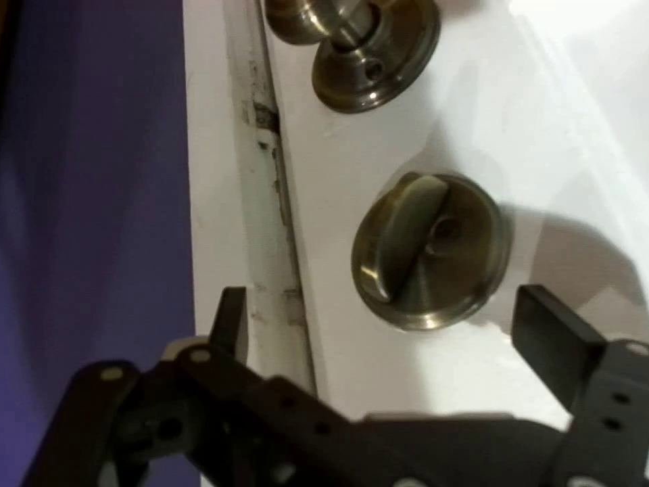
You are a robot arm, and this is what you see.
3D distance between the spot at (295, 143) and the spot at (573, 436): 211 mm
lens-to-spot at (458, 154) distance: 213 mm
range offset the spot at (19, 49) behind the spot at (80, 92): 135 mm
